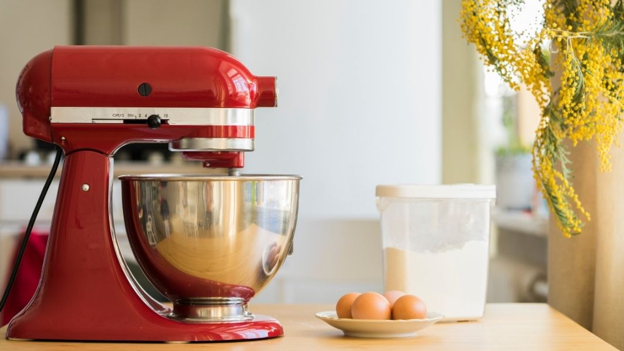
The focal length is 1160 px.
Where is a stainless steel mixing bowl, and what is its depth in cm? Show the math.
Pixel: (210, 238)
Edges: (128, 238), (290, 238)
Span in pixels = 290 − 128 = 162 px
Real span ≈ 19.4 cm
Depth = focal length × real span / span in pixels = 1160 × 19.4 / 162 = 138.9 cm
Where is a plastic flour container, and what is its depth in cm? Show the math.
Pixel: (437, 245)
Edges: (417, 185), (464, 319)
Span in pixels = √((464 − 417)² + (319 − 185)²) = 142 px
Real span ≈ 18.6 cm
Depth = focal length × real span / span in pixels = 1160 × 18.6 / 142 = 151.9 cm
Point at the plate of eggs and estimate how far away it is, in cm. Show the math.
Pixel: (379, 314)
Edges: (315, 314), (442, 316)
Span in pixels = √((442 − 315)² + (316 − 314)²) = 127 px
Real span ≈ 15.2 cm
Depth = focal length × real span / span in pixels = 1160 × 15.2 / 127 = 138.8 cm
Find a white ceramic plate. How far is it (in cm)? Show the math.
Pixel: (379, 325)
Edges: (315, 315), (442, 318)
Span in pixels = √((442 − 315)² + (318 − 315)²) = 127 px
Real span ≈ 15.2 cm
Depth = focal length × real span / span in pixels = 1160 × 15.2 / 127 = 138.8 cm
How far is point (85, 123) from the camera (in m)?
1.42
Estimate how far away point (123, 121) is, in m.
1.42
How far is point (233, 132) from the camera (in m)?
1.42
